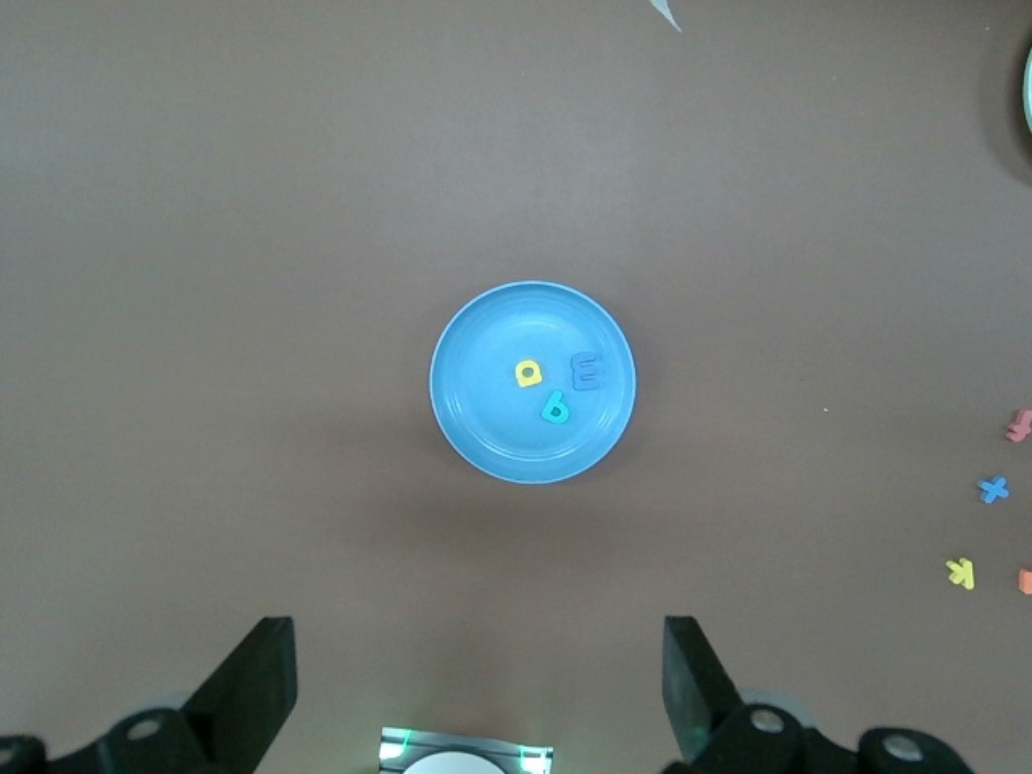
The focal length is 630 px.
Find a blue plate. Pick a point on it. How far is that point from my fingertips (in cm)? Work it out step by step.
Where the fingertips would meet: pixel (481, 630), depth ≈ 16.4 cm
Blue plate: pixel (532, 366), depth ≈ 61.3 cm
Ahead = object depth - fingertip depth = 61.3 - 16.4 = 44.9 cm
Right of the fingertips ≈ 2.2 cm
Down from the fingertips ≈ -8.9 cm
Straight-line distance = √(ahead² + right² + down²) = √(44.9² + 2.2² + (-8.9)²) = 45.8 cm
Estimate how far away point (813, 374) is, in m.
0.619
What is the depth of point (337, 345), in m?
0.621
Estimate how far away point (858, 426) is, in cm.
62.9
